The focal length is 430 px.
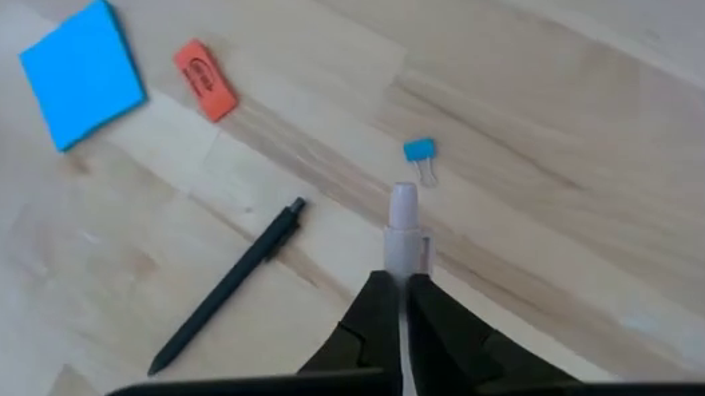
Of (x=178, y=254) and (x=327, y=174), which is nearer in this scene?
(x=327, y=174)

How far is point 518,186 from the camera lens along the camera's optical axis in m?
0.215

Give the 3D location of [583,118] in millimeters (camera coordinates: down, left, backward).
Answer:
(-39, -113, -209)

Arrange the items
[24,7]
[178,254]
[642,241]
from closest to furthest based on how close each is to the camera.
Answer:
[642,241], [178,254], [24,7]

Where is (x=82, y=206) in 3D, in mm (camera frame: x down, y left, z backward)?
(6, 178, -288)

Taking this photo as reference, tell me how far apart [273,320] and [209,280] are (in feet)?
0.155

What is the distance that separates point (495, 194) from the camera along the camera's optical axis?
0.218 meters

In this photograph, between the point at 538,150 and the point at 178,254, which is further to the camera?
the point at 178,254

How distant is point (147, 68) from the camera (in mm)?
281

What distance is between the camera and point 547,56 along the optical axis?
216mm

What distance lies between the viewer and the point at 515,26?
22.1 cm

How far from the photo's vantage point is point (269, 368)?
244 mm

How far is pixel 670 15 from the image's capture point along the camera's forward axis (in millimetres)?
202

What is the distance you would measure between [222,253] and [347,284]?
7.8 cm

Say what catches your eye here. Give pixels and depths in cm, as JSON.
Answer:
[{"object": "black pen", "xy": [230, 286], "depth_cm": 24.9}, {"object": "pale pencil", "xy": [404, 229], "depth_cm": 10.5}, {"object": "small blue clip", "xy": [420, 151], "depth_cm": 22.6}]

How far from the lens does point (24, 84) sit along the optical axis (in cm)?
30.8

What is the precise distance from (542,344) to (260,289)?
0.153m

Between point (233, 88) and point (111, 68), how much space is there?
86 mm
